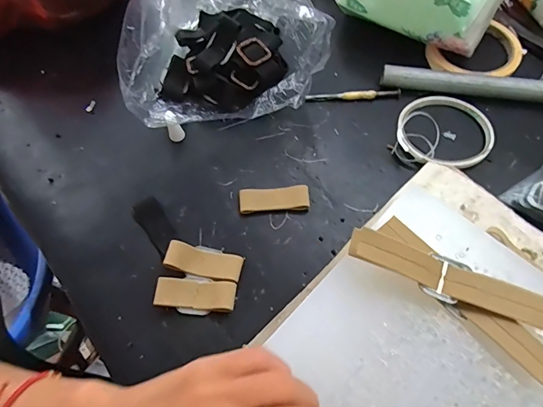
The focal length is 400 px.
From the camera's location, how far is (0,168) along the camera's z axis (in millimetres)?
377

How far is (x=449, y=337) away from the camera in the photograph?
0.250m

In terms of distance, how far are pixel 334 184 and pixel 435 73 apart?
0.502 feet

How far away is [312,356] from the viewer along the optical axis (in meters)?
0.247

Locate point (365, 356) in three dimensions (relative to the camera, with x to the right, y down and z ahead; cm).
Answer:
(5.9, 9.5, 24.7)

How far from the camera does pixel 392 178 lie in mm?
360

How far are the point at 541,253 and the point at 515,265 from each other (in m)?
0.042

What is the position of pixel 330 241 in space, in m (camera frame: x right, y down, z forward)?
(0.050, 0.032, 0.334)

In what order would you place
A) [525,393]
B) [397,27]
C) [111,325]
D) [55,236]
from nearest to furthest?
1. [525,393]
2. [111,325]
3. [55,236]
4. [397,27]

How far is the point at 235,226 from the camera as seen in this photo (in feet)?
1.116

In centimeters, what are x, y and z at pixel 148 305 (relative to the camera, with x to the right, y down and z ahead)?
(-9.5, 7.8, 30.6)

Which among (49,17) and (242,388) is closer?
(242,388)

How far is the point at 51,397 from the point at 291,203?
8.38 inches

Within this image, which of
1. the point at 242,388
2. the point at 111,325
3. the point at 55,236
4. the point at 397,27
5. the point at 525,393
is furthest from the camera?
the point at 397,27

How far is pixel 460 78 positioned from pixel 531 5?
4.81 inches

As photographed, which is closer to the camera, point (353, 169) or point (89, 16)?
point (353, 169)

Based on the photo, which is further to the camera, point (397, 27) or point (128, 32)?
point (397, 27)

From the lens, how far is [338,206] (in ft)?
1.145

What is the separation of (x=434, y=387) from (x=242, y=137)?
259mm

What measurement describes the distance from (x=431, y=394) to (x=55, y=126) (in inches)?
15.48

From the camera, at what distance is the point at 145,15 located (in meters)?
0.307

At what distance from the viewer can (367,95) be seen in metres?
0.394

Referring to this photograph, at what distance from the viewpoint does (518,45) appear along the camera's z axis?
0.413 m
